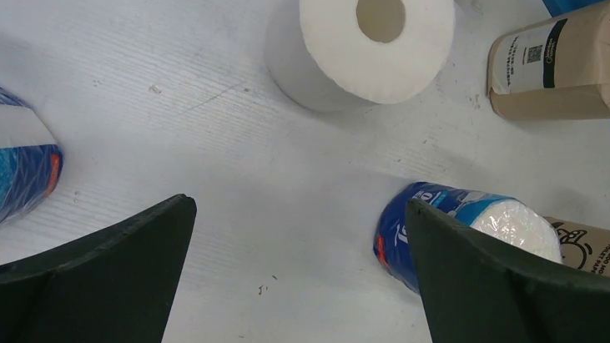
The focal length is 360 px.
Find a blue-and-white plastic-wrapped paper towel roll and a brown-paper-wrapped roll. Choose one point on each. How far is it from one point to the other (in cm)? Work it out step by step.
Blue-and-white plastic-wrapped paper towel roll: at (11, 158), depth ≈ 19.7 cm
Brown-paper-wrapped roll: at (578, 66), depth ≈ 28.4 cm
Offset in the image plane ≈ 38.6 cm
Depth offset = 28.4 - 19.7 = 8.7 cm
Total distance = √(offset in the image plane² + depth offset²) = √(38.6² + 8.7²) = 39.6 cm
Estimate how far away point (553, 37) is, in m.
0.307
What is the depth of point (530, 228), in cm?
26.4
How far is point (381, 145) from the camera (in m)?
0.347
